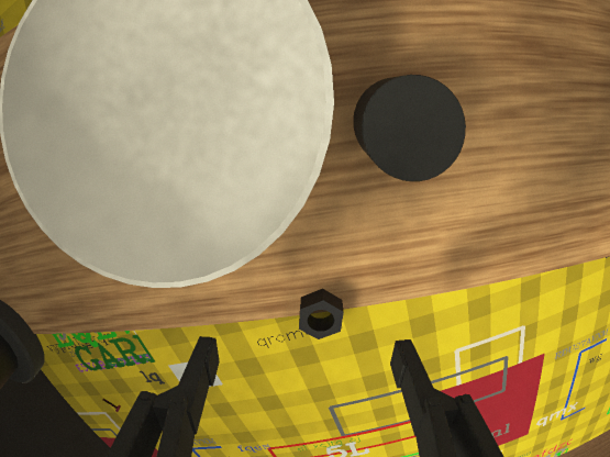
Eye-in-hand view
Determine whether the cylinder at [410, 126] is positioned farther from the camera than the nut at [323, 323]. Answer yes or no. No
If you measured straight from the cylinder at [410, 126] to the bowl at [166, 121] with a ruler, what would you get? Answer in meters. About 0.123 m
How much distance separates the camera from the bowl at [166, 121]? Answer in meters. About 0.172 m
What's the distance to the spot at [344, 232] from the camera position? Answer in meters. About 0.199 m
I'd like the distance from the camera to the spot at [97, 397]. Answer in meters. About 0.267 m
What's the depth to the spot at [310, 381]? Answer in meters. About 0.246 m
